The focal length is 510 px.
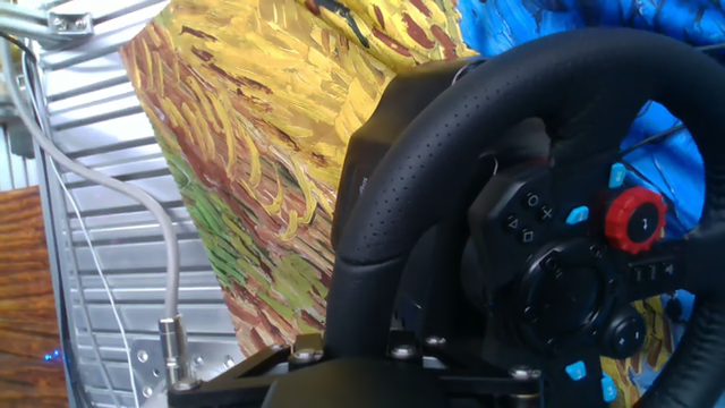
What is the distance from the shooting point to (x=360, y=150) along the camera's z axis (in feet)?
1.362

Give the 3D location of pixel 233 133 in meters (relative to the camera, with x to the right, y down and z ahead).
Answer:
(-0.146, -0.073, 0.571)

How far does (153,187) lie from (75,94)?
0.172 meters

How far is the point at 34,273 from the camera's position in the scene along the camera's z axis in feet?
2.407

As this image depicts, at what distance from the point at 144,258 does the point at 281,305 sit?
0.204m

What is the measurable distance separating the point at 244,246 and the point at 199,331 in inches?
4.66

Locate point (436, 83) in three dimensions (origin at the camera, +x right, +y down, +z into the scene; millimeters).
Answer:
(51, -83, 369)

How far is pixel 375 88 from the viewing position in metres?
0.492

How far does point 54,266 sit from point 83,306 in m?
0.072

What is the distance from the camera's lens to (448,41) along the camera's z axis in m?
0.447

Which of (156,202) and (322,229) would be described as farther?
(156,202)

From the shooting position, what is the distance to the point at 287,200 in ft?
1.778

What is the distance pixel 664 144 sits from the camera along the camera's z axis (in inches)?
15.26

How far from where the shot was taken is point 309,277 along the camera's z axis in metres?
0.533

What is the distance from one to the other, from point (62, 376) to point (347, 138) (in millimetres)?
601

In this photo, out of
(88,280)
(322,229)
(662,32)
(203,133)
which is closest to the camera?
(662,32)

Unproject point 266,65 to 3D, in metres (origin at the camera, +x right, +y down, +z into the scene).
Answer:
(-0.105, -0.142, 0.545)

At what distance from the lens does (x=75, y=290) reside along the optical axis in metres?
0.698

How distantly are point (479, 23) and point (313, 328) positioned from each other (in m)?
0.337

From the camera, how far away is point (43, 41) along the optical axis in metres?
0.639

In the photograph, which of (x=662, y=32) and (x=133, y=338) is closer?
(x=662, y=32)

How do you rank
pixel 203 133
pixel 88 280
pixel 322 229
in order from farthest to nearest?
pixel 88 280 → pixel 203 133 → pixel 322 229

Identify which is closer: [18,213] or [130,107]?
[130,107]
